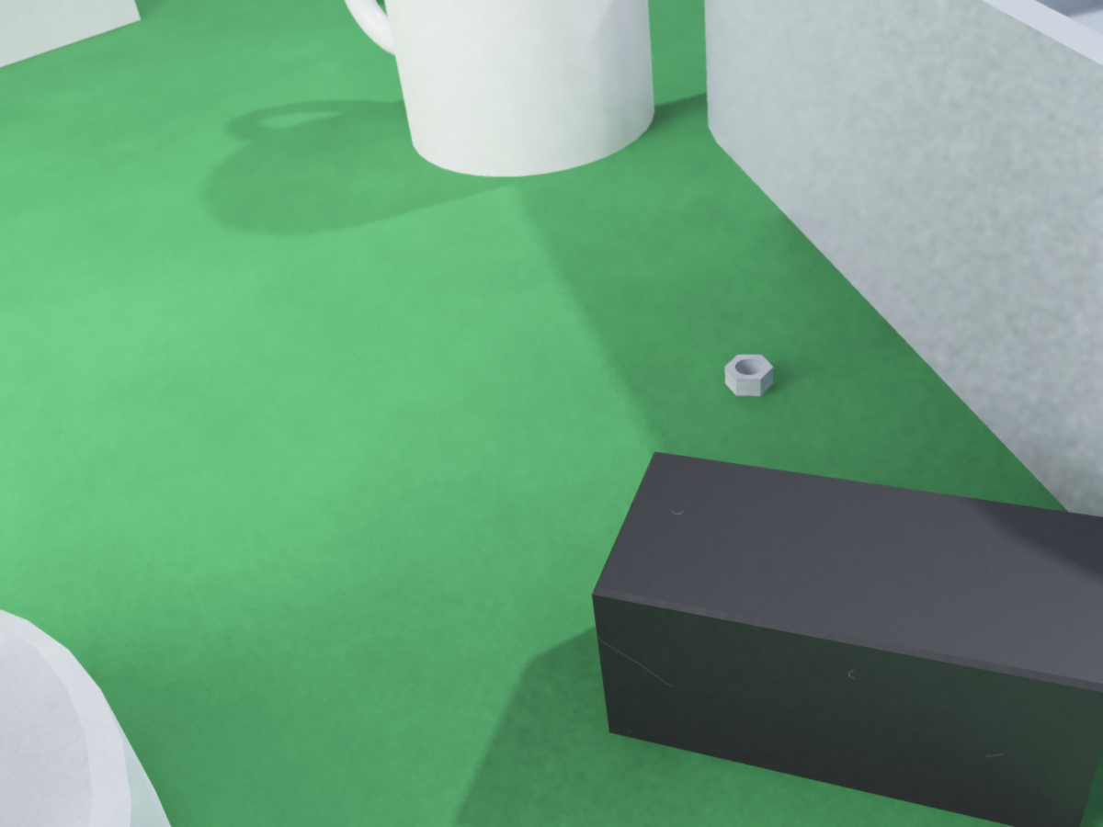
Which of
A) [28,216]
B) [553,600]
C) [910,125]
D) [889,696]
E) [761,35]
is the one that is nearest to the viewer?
[889,696]

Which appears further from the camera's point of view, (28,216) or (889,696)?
(28,216)

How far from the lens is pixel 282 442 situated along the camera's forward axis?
10.93 inches

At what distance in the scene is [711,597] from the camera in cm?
17.6

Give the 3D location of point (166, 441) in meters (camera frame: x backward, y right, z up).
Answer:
(-0.283, -0.093, -0.007)

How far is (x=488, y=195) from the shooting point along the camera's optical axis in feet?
1.20

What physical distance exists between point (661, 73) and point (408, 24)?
0.11m

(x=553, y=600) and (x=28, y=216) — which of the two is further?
(x=28, y=216)

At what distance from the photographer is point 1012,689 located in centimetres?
16.2

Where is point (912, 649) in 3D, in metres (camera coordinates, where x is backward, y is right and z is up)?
(-0.165, 0.051, -0.033)

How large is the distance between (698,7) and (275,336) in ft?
0.83

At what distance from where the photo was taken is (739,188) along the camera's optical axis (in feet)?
1.15

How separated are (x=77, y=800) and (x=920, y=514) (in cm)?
13.1

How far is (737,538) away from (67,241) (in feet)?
0.90

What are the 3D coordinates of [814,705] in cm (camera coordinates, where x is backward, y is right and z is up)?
(-17.8, 4.0, -4.4)

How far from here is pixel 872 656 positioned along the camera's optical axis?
0.17 metres

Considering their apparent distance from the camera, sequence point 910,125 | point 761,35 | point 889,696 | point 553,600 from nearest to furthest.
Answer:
1. point 889,696
2. point 553,600
3. point 910,125
4. point 761,35

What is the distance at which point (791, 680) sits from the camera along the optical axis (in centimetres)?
17.7

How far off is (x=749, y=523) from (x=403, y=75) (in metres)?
0.24

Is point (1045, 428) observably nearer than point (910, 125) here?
Yes

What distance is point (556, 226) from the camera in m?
0.34

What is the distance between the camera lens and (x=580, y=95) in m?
0.36
